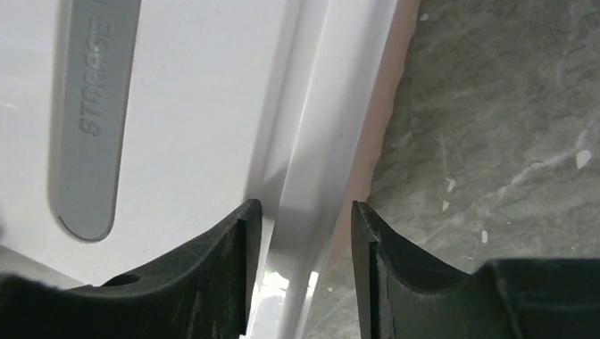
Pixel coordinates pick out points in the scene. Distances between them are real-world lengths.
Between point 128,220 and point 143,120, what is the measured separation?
1.80 inches

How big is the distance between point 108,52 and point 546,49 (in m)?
0.237

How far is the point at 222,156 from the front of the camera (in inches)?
5.86

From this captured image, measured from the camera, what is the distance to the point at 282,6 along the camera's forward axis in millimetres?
129

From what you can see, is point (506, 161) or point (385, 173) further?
point (385, 173)

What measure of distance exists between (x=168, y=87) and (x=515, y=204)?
0.706 feet

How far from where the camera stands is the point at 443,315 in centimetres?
4.7

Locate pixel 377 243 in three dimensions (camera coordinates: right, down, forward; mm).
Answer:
(20, 19, 97)

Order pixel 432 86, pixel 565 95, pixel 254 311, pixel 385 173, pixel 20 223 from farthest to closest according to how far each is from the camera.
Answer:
pixel 385 173 > pixel 432 86 > pixel 565 95 > pixel 20 223 > pixel 254 311

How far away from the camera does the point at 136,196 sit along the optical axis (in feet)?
0.557

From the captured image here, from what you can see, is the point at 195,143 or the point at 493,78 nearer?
the point at 195,143

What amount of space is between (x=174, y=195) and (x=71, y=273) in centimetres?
7.2

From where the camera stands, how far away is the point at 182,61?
0.148 metres

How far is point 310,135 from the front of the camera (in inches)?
5.06

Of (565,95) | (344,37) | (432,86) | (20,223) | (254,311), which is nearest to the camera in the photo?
(344,37)

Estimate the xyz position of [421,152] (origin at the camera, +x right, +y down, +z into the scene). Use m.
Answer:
(0.086, -0.012, 0.268)

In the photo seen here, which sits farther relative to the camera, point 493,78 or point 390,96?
point 390,96

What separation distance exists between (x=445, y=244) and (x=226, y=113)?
191 mm

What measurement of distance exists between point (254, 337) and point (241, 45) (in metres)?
0.112

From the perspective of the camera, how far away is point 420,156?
0.269m

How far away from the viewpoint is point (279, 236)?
13.9 cm

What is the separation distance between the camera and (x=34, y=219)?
189 mm

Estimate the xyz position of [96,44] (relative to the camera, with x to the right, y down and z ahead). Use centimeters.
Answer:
(-8.4, -5.2, 16.3)
